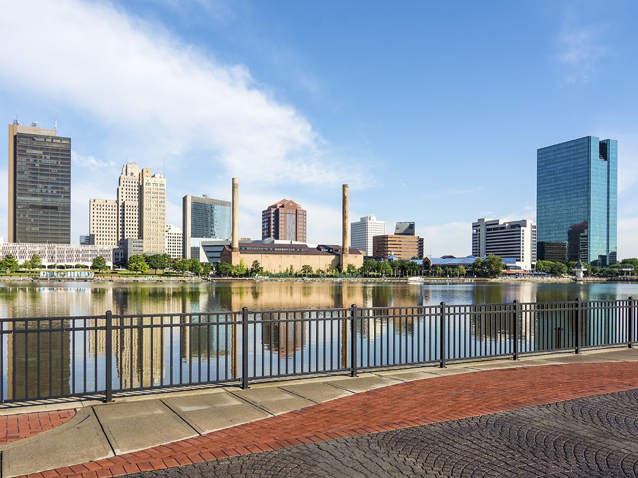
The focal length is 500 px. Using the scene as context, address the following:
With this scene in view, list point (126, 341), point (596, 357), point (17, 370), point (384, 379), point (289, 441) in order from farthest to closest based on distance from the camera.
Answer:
point (126, 341)
point (17, 370)
point (596, 357)
point (384, 379)
point (289, 441)

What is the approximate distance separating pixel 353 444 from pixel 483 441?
171cm

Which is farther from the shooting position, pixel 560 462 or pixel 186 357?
pixel 186 357

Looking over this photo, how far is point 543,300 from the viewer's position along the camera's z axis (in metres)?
70.5

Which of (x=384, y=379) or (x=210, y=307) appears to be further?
(x=210, y=307)

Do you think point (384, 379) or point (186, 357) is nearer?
point (384, 379)

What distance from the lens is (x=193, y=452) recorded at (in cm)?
616

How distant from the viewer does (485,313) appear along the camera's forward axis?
1283 centimetres

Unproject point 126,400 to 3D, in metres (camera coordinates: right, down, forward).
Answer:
(-3.41, 2.86, 8.79)

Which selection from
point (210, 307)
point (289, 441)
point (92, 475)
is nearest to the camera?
point (92, 475)

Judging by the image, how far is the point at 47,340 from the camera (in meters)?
24.6

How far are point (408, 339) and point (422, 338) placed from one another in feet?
7.21

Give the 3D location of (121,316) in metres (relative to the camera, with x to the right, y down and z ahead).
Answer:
(-3.57, 1.40, 8.98)

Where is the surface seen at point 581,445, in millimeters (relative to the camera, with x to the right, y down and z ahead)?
(3333, 2631, 6447)

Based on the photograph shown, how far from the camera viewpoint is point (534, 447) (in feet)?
20.9

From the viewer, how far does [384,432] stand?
6982 mm

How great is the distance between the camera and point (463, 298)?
77390 millimetres

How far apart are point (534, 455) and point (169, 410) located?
5.37 meters

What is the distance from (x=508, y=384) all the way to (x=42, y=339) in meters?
23.7

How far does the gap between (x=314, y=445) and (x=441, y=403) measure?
3.02m

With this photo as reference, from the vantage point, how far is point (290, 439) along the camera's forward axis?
6.67 meters

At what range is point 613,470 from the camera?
5640 millimetres

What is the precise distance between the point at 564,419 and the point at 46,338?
25.1 meters
